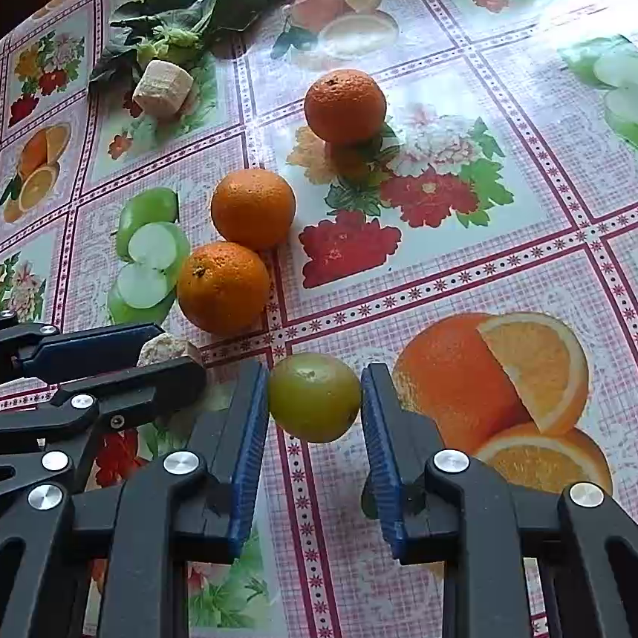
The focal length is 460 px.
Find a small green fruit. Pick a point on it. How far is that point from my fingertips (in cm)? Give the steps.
Where the fingertips would meet: at (315, 383), depth ~ 12.9 cm
Small green fruit: at (315, 397), depth ~ 11.5 cm
Forward = object depth - fingertip depth = 11.5 - 12.9 = -1.4 cm
Right of the fingertips ~ 0.0 cm
Down from the fingertips ~ 0.0 cm
Total distance = sqrt(forward**2 + right**2 + down**2) = sqrt((-1.4)**2 + 0.0**2 + 0.0**2) = 1.4 cm
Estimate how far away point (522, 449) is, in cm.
12.2
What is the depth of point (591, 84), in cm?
17.4
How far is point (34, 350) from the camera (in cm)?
14.6
